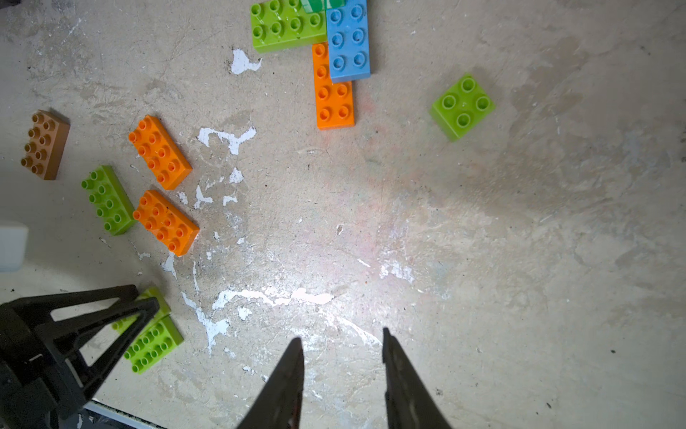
Query: Can I get the width of the orange brick seen at <165, 159>?
Result: 3.3 cm.
Query: which of the orange brick seen at <165, 159> and the lime green brick seen at <463, 106> does the camera see from farther away
Result: The orange brick.
